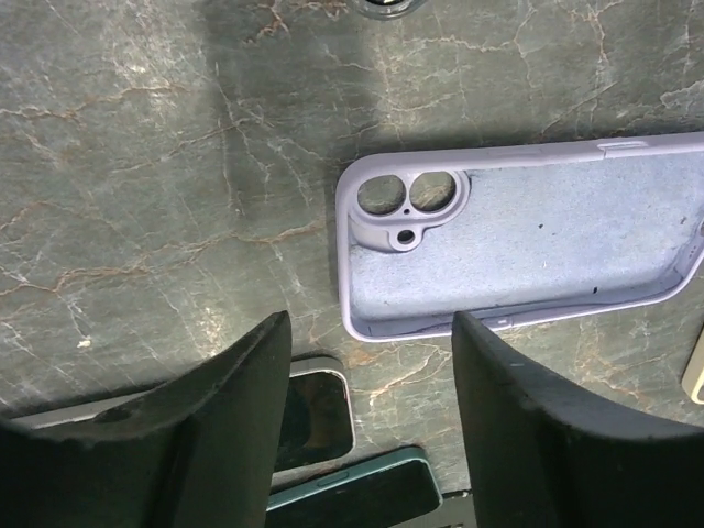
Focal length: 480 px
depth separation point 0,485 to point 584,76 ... 107 millimeters
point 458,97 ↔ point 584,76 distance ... 42 millimeters
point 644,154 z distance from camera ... 154 millimeters
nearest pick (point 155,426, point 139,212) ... Point 155,426
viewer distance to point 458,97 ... 145 millimeters
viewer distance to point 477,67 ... 140 millimeters
